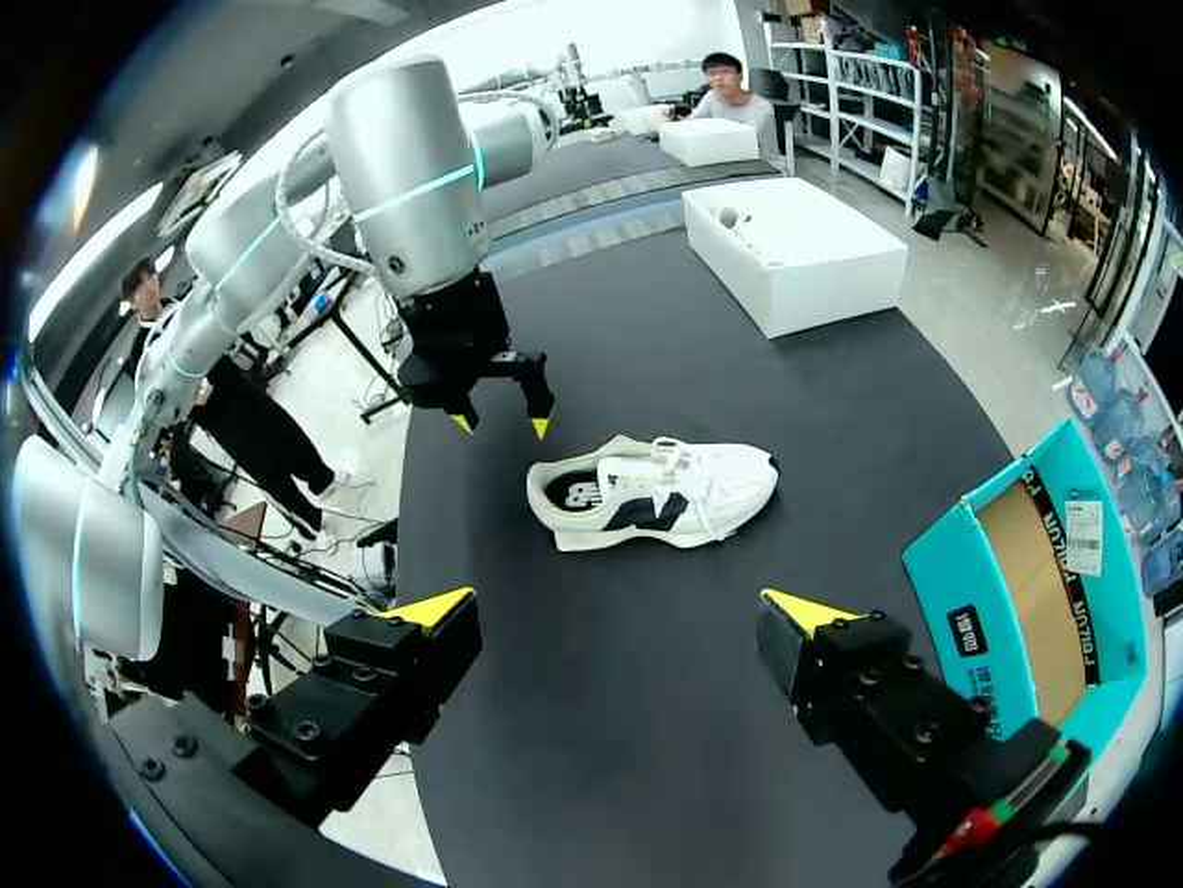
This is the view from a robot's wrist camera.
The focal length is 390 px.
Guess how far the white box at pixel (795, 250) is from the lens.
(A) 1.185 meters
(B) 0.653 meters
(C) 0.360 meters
(B)
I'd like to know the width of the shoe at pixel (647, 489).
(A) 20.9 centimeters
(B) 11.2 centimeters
(B)
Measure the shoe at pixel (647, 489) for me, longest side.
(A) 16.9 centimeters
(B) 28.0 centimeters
(B)
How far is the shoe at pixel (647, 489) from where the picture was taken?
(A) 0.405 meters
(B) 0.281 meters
(A)
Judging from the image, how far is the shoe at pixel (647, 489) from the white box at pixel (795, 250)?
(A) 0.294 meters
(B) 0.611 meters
(B)
